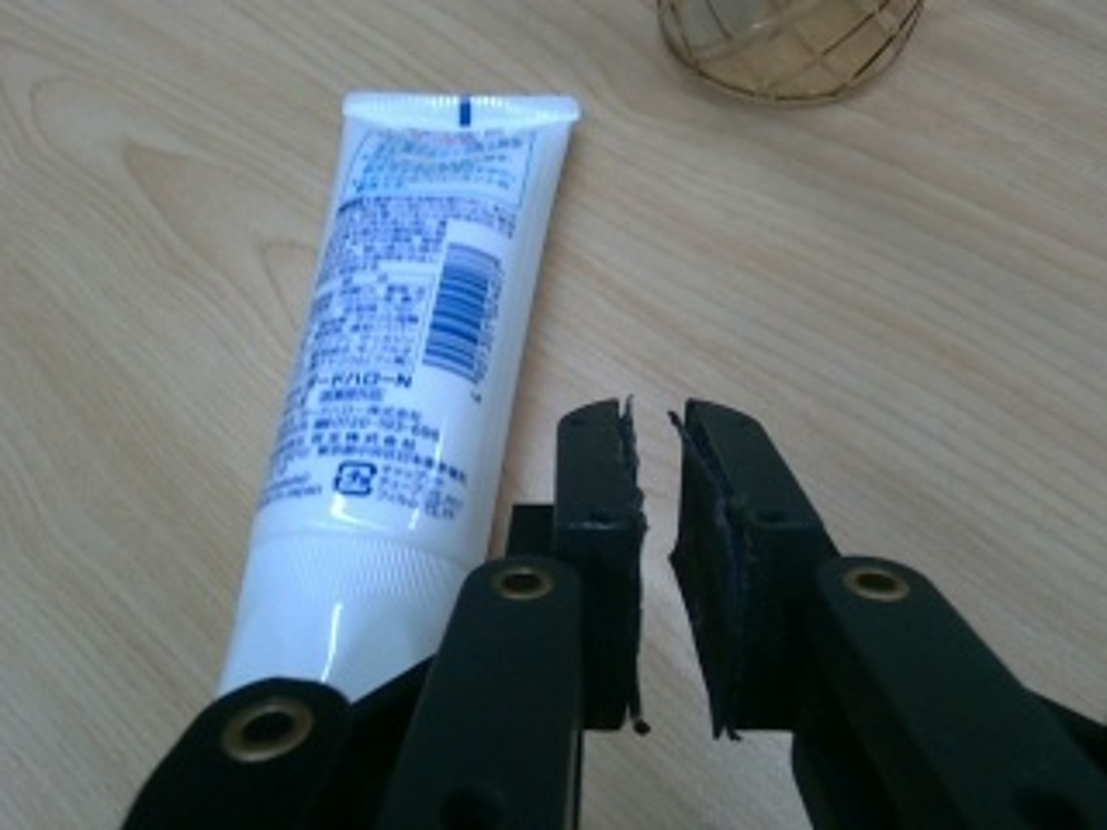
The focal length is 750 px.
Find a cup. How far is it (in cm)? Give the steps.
Location: (780, 50)
Edge pixels: (672, 51), (897, 51)
Apparent size = 897 - 672 = 225 px
Physical size ~ 6.0 cm
Distance from the camera = focal length * physical size / apparent size = 750 * 6.0 / 225 = 20.0 cm
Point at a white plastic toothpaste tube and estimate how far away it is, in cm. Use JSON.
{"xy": [371, 530], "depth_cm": 12.1}
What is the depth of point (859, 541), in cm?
15.2
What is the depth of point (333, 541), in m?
0.121
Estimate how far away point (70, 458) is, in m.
0.165
